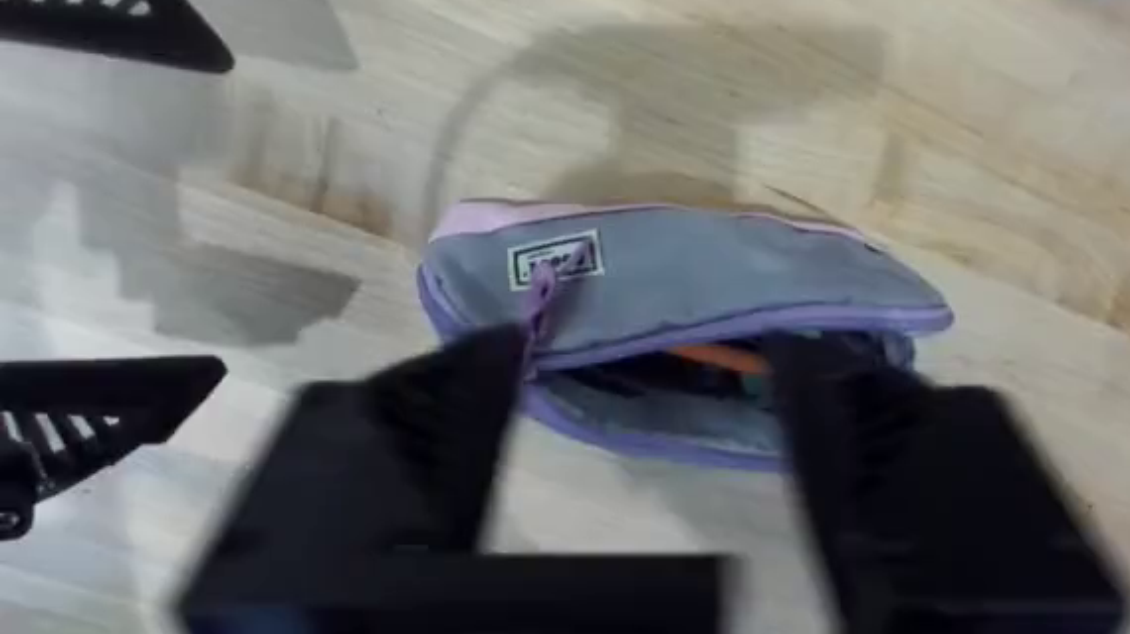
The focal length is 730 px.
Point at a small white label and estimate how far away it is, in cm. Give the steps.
Location: (552, 250)
Edges: (507, 270), (598, 251)
Size in pixels = sqrt((598 - 507)**2 + (270 - 251)**2) = 93 px
Real size ~ 3.8 cm
Distance from the camera = focal length * real size / size in pixels = 730 * 3.8 / 93 = 29.8 cm
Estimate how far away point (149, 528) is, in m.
0.371
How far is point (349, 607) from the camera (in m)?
0.093
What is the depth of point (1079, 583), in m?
0.099
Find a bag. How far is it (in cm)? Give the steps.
Location: (649, 288)
Edges: (671, 459), (692, 208)
Size in pixels = sqrt((692 - 671)**2 + (459 - 208)**2) = 252 px
Real size ~ 10.6 cm
Distance from the camera = focal length * real size / size in pixels = 730 * 10.6 / 252 = 30.7 cm
